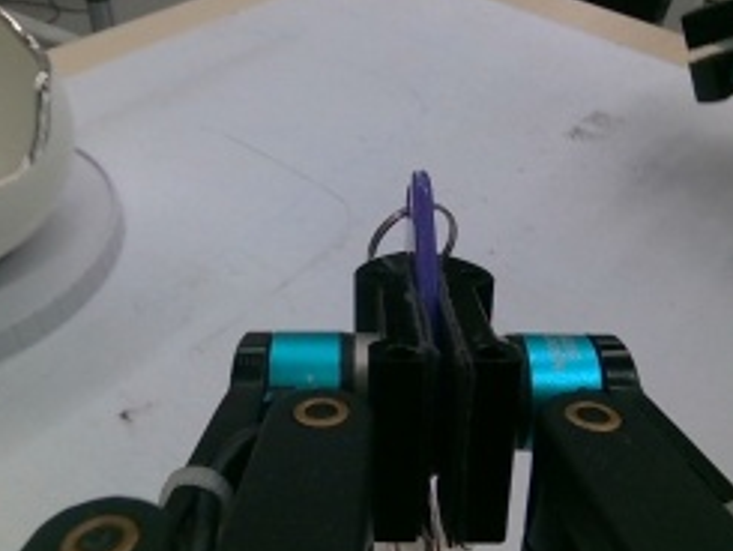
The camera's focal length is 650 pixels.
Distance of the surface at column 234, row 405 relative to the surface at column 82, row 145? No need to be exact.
I'd say 35 centimetres.
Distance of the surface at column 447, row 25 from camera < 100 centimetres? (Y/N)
Y.
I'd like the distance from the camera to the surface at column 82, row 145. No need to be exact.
It's 38 centimetres away.
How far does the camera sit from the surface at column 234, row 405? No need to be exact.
It's 8 centimetres away.
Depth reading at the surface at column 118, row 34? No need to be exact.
It's about 53 centimetres away.
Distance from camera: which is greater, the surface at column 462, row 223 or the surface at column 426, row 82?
I think the surface at column 426, row 82.
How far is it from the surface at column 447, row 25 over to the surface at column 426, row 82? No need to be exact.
About 10 centimetres apart.
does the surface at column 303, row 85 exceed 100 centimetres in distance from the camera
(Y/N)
N.
